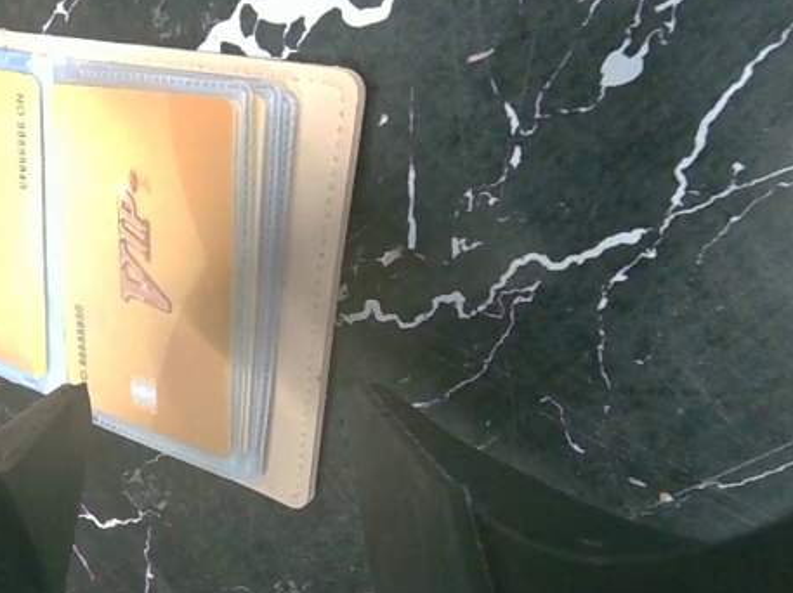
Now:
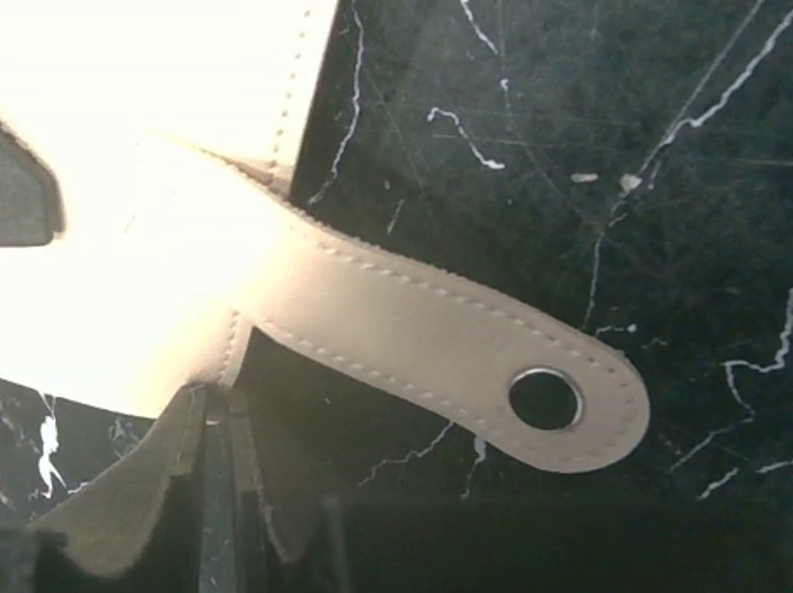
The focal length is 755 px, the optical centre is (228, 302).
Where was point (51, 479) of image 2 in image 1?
hidden
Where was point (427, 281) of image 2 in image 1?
hidden
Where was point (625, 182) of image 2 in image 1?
[662, 497]
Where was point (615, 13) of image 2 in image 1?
[699, 407]
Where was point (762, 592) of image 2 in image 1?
on the gripper
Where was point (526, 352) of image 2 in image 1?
hidden
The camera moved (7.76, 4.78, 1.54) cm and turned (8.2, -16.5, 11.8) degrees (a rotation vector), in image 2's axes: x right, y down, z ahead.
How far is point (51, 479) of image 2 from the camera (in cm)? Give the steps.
Match in image 1: hidden, so can't triangulate
Estimated depth: about 23.2 cm
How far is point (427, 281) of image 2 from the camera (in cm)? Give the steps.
Match in image 1: hidden, so can't triangulate
Estimated depth: about 10.6 cm
